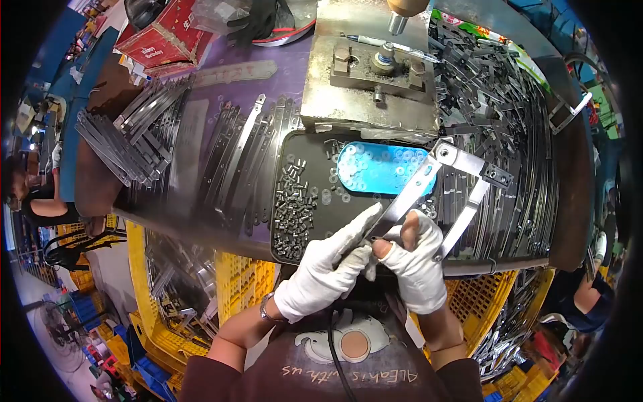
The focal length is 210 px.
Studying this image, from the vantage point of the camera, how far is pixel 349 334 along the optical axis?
23.8cm

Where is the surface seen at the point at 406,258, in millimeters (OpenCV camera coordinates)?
(84, 60, 179)

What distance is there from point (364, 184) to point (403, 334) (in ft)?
0.845

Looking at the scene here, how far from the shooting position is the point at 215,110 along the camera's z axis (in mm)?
372

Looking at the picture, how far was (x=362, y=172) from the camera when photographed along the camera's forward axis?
11.40 inches

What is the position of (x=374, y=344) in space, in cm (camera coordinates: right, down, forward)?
(7.5, 19.8, 21.5)

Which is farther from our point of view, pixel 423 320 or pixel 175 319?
pixel 175 319

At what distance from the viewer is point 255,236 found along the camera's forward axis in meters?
0.375

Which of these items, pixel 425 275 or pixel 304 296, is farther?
pixel 304 296

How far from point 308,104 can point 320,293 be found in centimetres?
21.6

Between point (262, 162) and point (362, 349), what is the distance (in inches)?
13.43

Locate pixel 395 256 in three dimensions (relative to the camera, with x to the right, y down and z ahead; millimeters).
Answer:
(73, 57, 181)

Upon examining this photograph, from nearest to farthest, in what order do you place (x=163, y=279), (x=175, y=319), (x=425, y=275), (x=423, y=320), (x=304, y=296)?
(x=425, y=275) → (x=304, y=296) → (x=423, y=320) → (x=163, y=279) → (x=175, y=319)

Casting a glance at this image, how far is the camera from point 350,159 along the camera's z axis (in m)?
0.288

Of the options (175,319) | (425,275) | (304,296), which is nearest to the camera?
(425,275)

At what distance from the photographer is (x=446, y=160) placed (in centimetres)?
13.4

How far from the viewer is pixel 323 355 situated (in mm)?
197

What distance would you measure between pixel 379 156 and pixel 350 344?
268mm

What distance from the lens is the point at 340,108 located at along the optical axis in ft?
0.759

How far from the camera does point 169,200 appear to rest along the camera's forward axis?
1.263 ft

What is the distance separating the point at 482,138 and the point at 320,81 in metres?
0.385

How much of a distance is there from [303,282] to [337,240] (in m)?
0.060

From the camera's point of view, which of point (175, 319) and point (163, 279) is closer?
point (163, 279)
